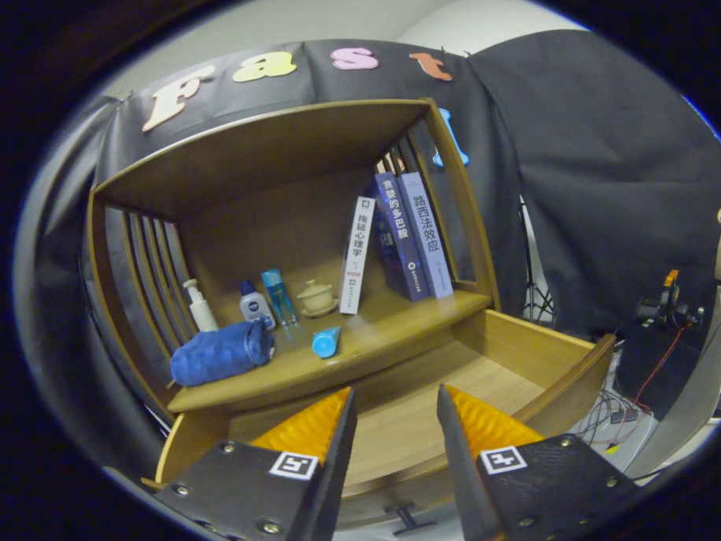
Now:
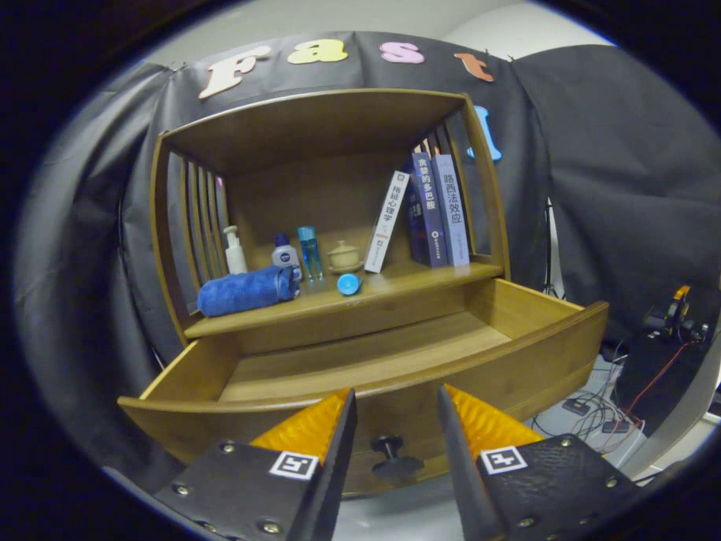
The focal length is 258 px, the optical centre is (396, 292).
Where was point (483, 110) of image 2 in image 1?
[446, 113]
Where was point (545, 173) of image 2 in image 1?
[515, 171]
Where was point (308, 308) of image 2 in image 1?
[289, 376]
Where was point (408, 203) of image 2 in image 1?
[377, 231]
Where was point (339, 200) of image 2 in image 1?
[302, 232]
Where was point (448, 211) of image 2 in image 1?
[423, 238]
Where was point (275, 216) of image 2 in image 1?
[236, 258]
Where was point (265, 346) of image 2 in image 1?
[253, 405]
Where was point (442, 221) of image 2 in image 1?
[418, 250]
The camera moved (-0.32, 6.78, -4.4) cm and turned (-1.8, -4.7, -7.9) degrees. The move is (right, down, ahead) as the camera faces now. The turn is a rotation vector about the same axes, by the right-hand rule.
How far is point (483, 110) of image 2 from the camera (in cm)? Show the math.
Same point in image 1: (446, 113)
Lens distortion: too large to triangulate
Depth ≈ 76.5 cm
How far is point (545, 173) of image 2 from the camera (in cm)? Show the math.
Same point in image 1: (515, 171)
Lens distortion: too large to triangulate
Depth ≈ 93.3 cm
